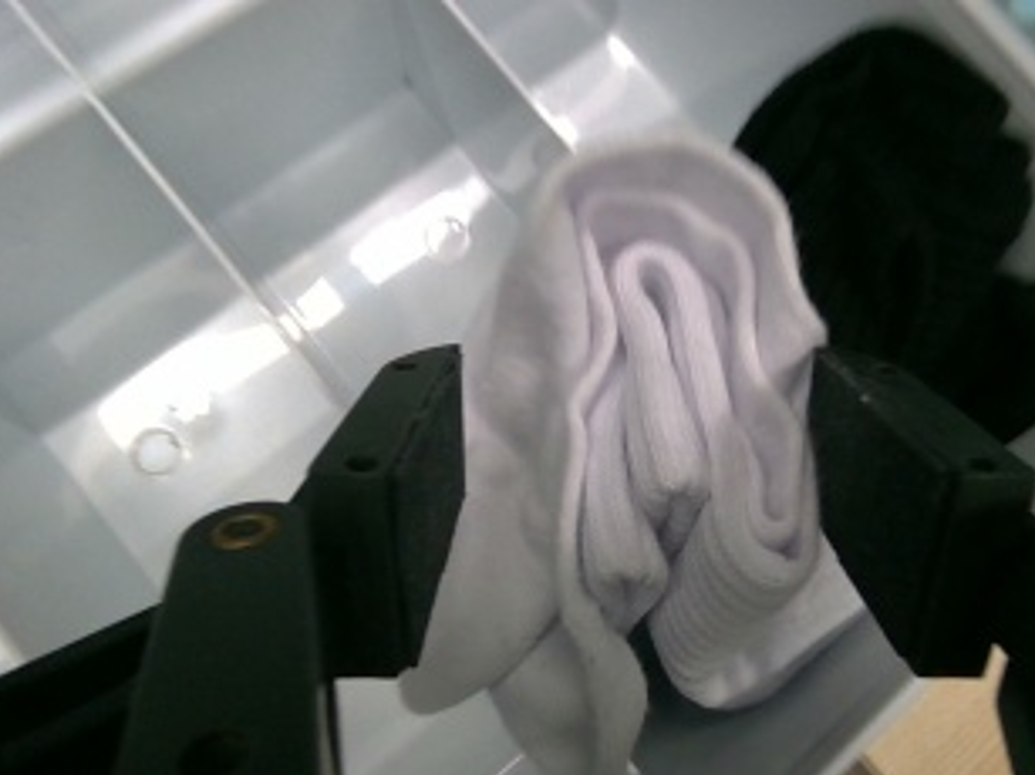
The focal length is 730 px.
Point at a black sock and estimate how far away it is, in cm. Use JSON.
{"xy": [922, 187], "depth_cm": 12.0}
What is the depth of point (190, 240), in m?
0.175
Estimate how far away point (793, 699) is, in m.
0.105
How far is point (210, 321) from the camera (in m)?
0.175
